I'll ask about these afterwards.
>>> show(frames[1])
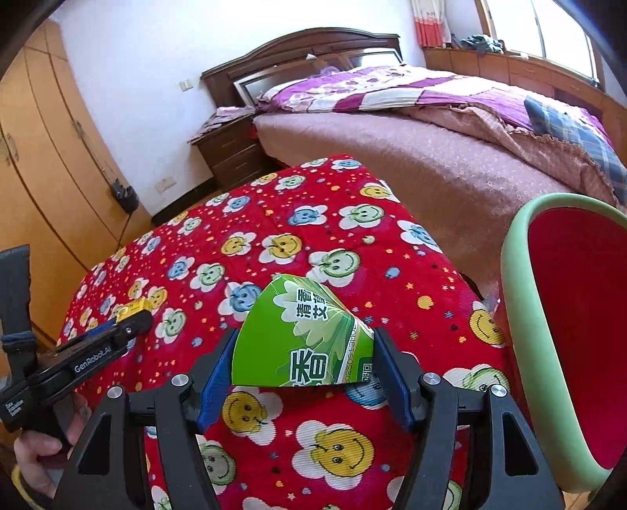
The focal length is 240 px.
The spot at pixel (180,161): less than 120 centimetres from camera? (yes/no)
no
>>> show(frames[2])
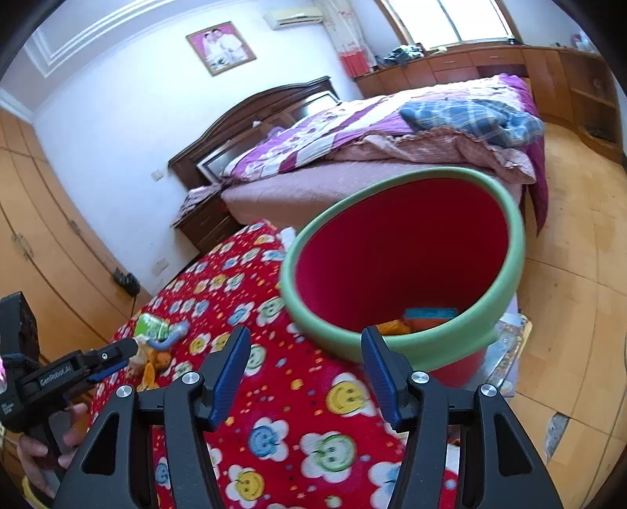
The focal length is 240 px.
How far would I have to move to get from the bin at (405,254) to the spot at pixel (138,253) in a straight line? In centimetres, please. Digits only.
220.8
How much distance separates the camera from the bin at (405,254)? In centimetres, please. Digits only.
33.7
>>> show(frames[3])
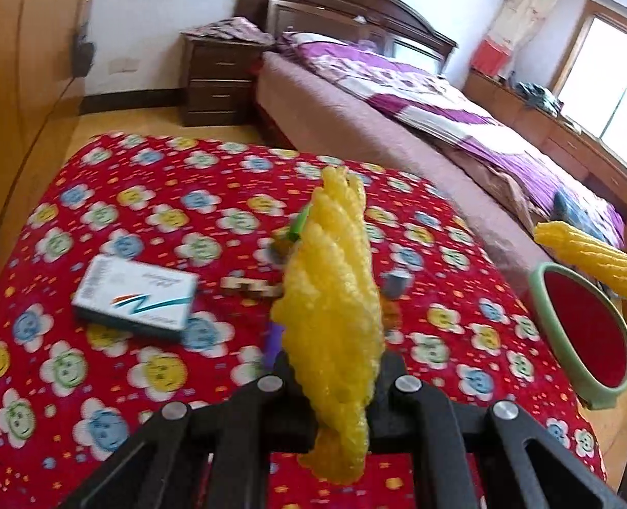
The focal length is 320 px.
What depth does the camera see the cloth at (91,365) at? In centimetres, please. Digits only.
16.7
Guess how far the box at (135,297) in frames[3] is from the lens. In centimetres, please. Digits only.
19.5
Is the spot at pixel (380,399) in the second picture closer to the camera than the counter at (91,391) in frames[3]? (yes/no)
yes
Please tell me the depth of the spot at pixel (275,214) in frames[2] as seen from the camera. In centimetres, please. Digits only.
115.2
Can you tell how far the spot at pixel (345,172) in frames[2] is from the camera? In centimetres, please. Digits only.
78.0
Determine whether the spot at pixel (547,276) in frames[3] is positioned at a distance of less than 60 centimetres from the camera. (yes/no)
yes
